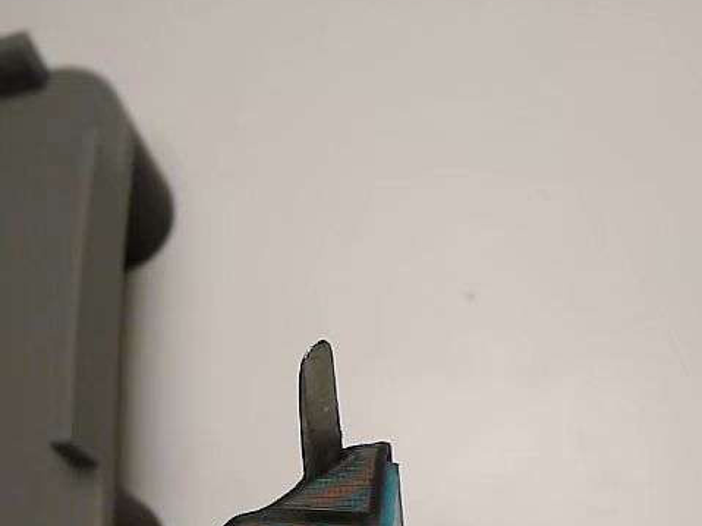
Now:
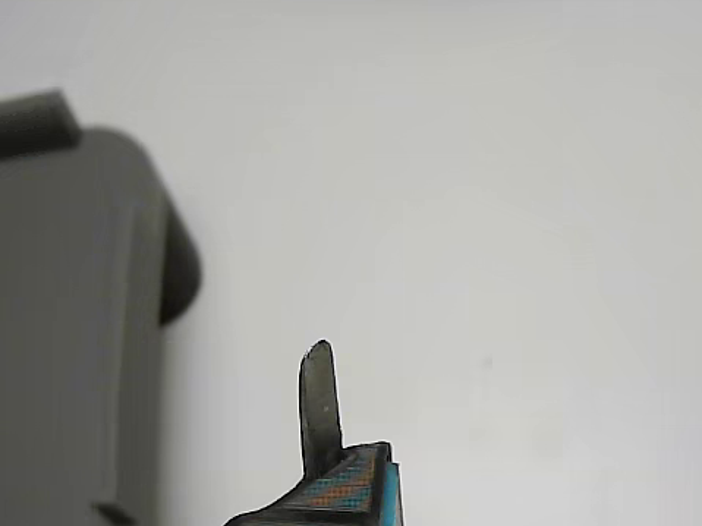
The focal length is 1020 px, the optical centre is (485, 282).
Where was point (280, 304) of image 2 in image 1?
[250, 241]
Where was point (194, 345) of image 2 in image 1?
[164, 285]
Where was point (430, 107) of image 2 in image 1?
[403, 41]
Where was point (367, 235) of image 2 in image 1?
[338, 169]
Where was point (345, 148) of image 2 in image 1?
[317, 84]
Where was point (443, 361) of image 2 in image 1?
[416, 294]
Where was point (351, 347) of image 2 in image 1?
[321, 283]
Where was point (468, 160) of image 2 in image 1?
[441, 92]
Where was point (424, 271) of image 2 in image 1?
[396, 204]
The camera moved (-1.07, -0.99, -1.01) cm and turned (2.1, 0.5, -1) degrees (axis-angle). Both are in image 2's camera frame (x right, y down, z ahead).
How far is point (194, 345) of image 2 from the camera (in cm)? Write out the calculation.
Same point in image 1: (164, 285)
Lens distortion: too large to triangulate
Depth ≈ 32.8 cm
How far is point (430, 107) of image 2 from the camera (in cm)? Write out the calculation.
Same point in image 1: (403, 41)
Lens distortion: too large to triangulate
Depth ≈ 36.6 cm
